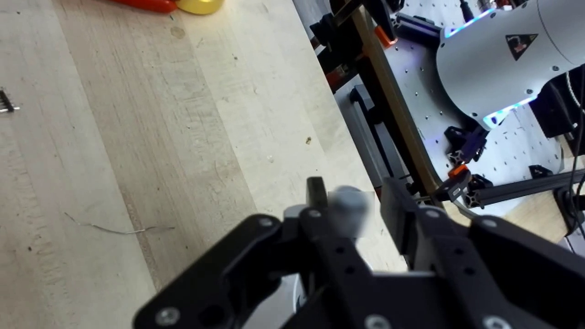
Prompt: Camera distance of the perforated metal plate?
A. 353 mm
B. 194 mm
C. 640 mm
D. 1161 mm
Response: C

